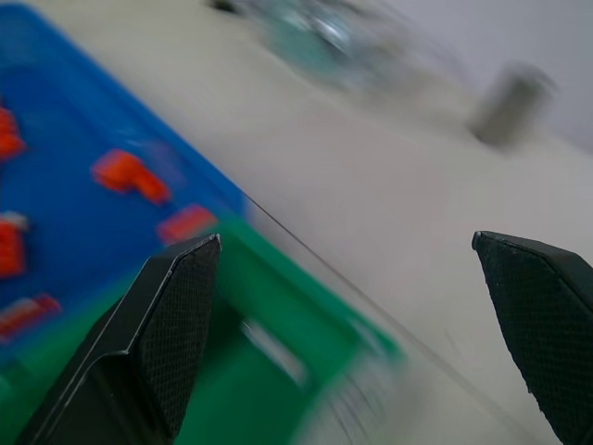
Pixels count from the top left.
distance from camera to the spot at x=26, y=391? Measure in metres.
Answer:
Looks like 0.147 m.
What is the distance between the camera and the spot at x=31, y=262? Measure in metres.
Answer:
Close to 0.245 m.
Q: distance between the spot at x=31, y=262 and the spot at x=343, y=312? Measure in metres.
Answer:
~0.213 m
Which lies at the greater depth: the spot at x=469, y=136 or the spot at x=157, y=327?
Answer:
the spot at x=469, y=136
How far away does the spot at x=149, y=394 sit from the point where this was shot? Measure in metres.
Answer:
0.061 m.
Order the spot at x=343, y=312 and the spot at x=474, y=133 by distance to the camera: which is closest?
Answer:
Pretty sure it's the spot at x=343, y=312.
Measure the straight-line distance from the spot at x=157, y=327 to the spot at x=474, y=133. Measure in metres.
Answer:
Best guess: 0.528 m.
